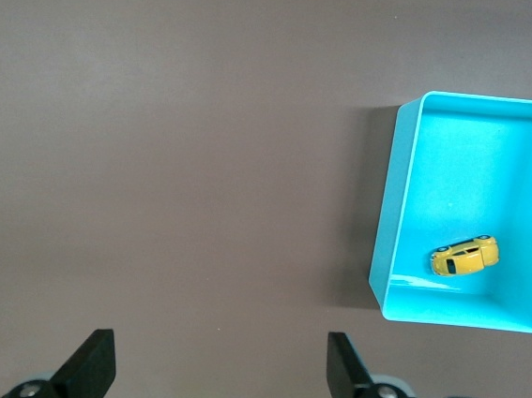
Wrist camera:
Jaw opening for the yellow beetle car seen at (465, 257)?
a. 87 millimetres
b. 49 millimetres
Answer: b
